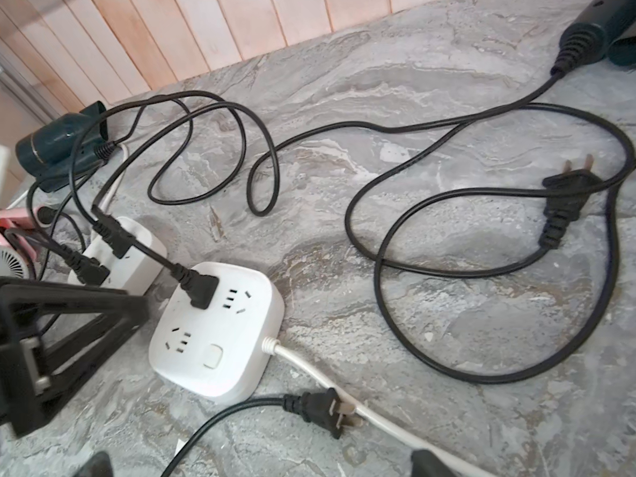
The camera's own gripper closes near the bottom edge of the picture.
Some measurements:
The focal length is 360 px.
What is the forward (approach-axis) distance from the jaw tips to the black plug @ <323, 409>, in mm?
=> 100 millimeters
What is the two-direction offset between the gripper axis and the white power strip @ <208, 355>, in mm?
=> left: 44 millimeters; down: 89 millimeters
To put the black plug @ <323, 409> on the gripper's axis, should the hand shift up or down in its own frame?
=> down
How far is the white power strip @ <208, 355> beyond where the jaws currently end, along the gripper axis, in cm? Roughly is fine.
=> 15 centimeters
